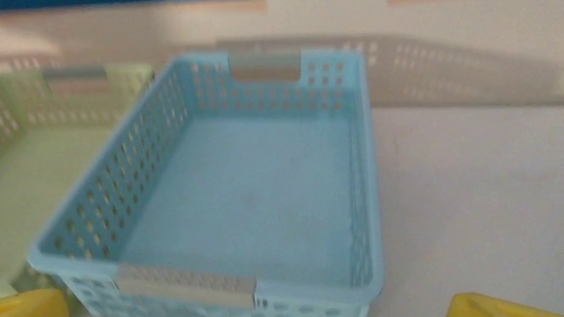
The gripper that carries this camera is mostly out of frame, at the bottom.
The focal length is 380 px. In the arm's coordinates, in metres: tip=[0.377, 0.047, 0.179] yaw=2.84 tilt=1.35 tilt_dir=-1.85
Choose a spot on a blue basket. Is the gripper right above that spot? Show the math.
Blue basket: at (244, 183)
Going straight down, the gripper lands: below the picture
Gap right in the picture: about -0.026 m
Gap up in the picture: about 0.234 m
Picture right, in the arm's axes = (cos(yaw), sin(yaw)) = (cos(2.84), sin(2.84)) = (-0.955, 0.297)
Picture up, in the arm's axes = (-sin(yaw), cos(yaw)) = (-0.297, -0.955)
Move = gap right * picture right + gap up * picture up = -0.026 * (-0.955, 0.297) + 0.234 * (-0.297, -0.955) = (-0.045, -0.231) m
New position = tip + move = (0.377, 0.047) + (-0.045, -0.231) = (0.332, -0.184) m
Length of the move = sqrt((-0.045)^2 + (-0.231)^2) = 0.235 m
Lined up (within 0.02 m)? 0.235 >= 0.02, so no
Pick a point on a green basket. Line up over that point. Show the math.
Green basket: at (10, 164)
Going straight down, the gripper lands: below the picture
Gap right in the picture: about -0.302 m
Gap up in the picture: about 0.293 m
Picture right, in the arm's axes = (cos(yaw), sin(yaw)) = (cos(2.84), sin(2.84)) = (-0.955, 0.297)
Picture up, in the arm's axes = (-sin(yaw), cos(yaw)) = (-0.297, -0.955)
Move = gap right * picture right + gap up * picture up = -0.302 * (-0.955, 0.297) + 0.293 * (-0.297, -0.955) = (0.201, -0.370) m
New position = tip + move = (0.377, 0.047) + (0.201, -0.370) = (0.578, -0.323) m
Length of the move = sqrt(0.201^2 + (-0.370)^2) = 0.421 m
Lined up already (within 0.02 m)? 0.421 >= 0.02, so no
